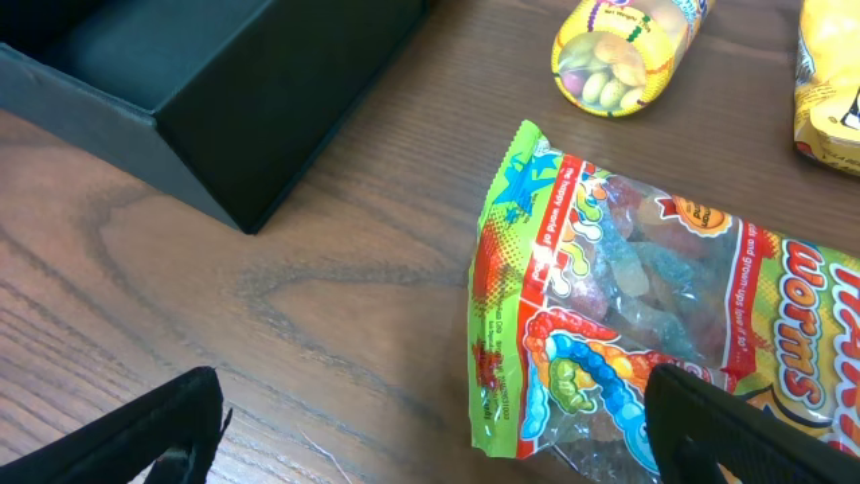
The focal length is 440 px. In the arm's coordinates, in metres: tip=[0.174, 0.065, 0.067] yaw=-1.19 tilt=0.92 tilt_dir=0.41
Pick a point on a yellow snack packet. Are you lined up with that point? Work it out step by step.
Yellow snack packet: pixel (828, 54)
Where the gripper would land if lowered straight down: (433, 430)
Gap right in the image ≈ 0.191 m
Gap up in the image ≈ 0.165 m
Image right, in the arm's axes = (cos(yaw), sin(yaw)) = (cos(-1.19), sin(-1.19)) = (0.372, -0.928)
Image up, in the arm's axes = (-sin(yaw), cos(yaw)) = (0.928, 0.372)
Move = gap right * image right + gap up * image up = 0.191 * (0.372, -0.928) + 0.165 * (0.928, 0.372) = (0.224, -0.116) m
Target = tip + move = (0.174, 0.065) + (0.224, -0.116) = (0.398, -0.051) m
Length of the move = sqrt(0.224^2 + (-0.116)^2) = 0.252 m
Lined up (within 0.02 m)? 0.252 >= 0.02, so no
